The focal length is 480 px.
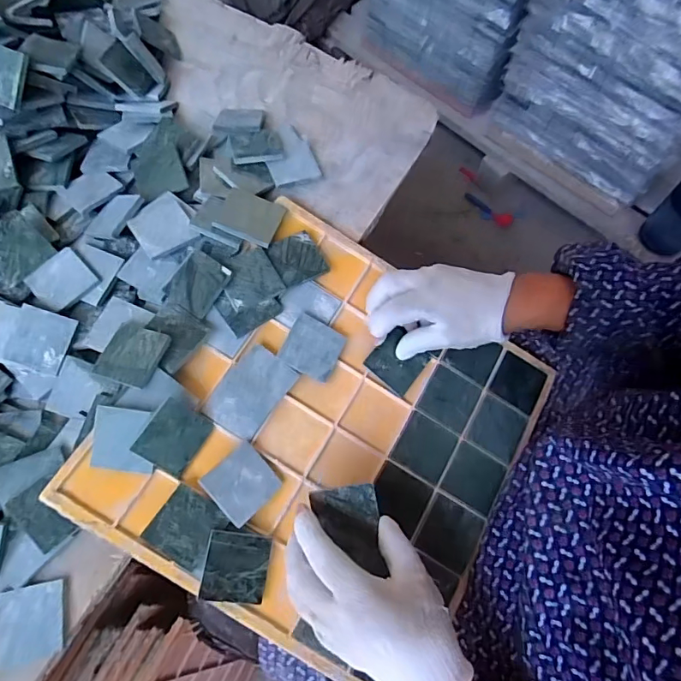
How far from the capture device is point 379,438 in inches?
16.72

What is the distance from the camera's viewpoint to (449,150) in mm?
1074

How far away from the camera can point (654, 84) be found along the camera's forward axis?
747 millimetres

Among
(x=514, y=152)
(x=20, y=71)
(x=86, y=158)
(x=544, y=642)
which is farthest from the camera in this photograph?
(x=514, y=152)

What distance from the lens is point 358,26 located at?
43.71 inches

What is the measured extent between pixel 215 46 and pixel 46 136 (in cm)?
22.8

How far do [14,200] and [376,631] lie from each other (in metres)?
0.475

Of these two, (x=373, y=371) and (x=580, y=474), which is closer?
(x=580, y=474)

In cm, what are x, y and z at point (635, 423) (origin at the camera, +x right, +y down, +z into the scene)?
(19.9, 5.6, 31.8)

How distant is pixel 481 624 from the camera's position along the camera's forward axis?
0.366 meters

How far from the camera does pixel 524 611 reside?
0.315 m

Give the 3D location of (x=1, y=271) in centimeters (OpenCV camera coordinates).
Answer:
(-29.3, -6.0, 42.7)

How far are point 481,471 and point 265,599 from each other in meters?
0.213

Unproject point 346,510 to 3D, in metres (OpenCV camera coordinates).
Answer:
(0.005, 0.127, 0.356)

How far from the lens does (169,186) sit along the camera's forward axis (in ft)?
1.549

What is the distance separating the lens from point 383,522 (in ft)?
1.162

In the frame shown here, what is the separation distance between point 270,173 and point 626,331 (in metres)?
0.359

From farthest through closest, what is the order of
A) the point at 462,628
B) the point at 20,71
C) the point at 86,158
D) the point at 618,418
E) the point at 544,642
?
the point at 86,158, the point at 20,71, the point at 462,628, the point at 618,418, the point at 544,642

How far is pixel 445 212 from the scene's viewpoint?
3.569 feet

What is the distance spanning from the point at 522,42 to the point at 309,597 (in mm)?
952

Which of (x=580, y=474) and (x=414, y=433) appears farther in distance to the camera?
(x=414, y=433)

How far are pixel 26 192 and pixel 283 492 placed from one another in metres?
0.369

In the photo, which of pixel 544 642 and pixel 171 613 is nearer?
pixel 544 642
